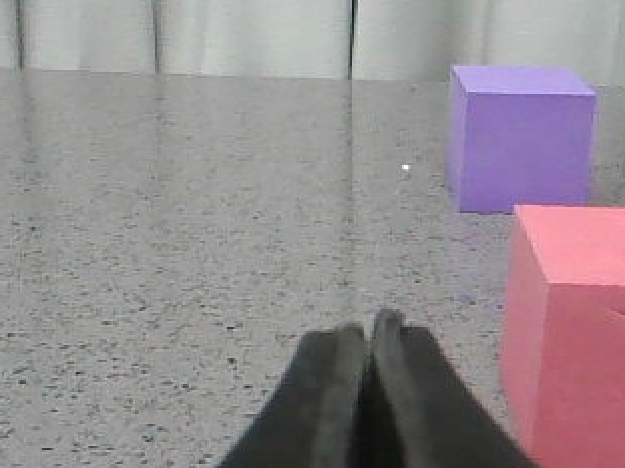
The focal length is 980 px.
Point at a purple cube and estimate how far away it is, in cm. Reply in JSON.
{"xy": [521, 121], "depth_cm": 45.9}
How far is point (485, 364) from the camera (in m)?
0.336
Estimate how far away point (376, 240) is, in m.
0.437
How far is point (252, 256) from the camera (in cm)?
41.6
